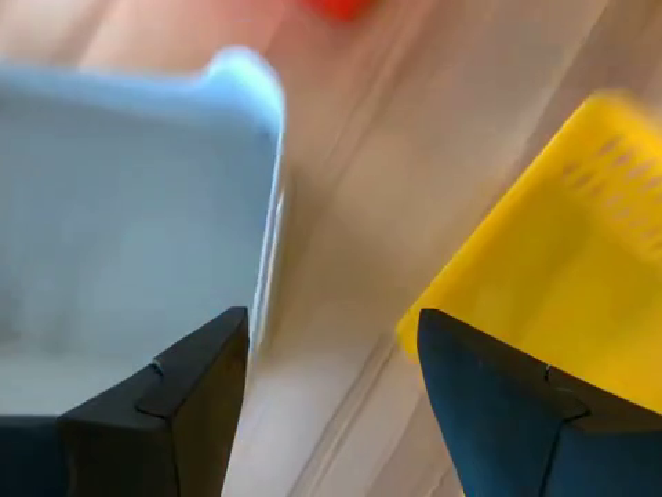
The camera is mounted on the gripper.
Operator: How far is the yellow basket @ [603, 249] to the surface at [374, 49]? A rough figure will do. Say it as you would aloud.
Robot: Fourteen centimetres.
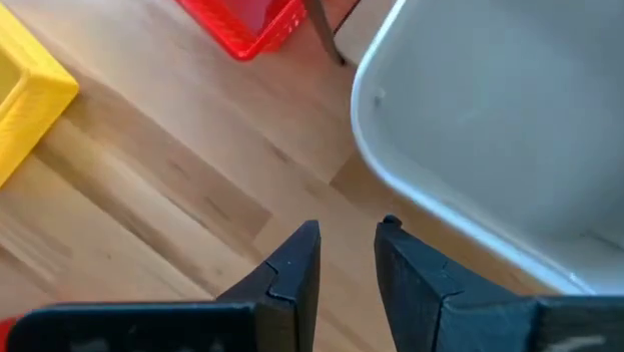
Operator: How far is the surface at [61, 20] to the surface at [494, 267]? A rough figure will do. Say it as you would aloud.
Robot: Thirty-seven centimetres.
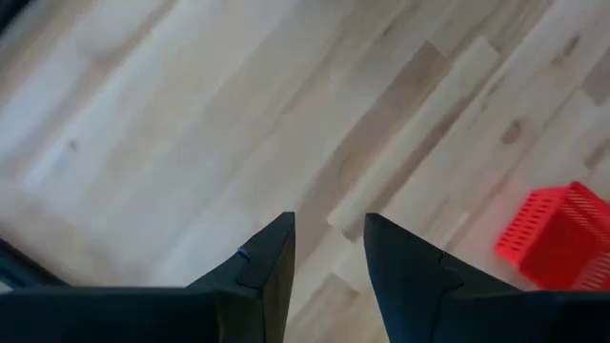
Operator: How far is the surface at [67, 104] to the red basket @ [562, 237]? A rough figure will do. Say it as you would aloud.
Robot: Fifty-three centimetres.
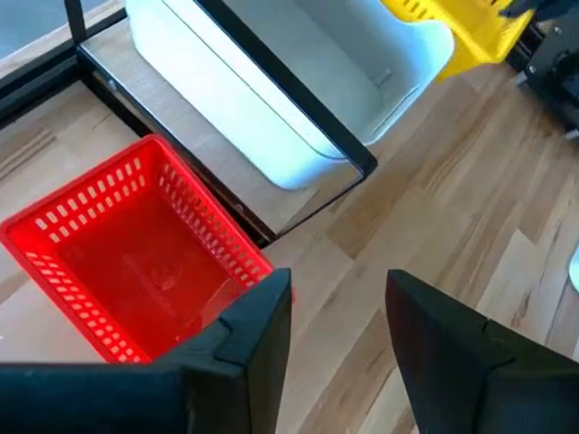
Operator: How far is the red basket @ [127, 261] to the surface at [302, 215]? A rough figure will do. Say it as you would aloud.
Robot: Fifteen centimetres.
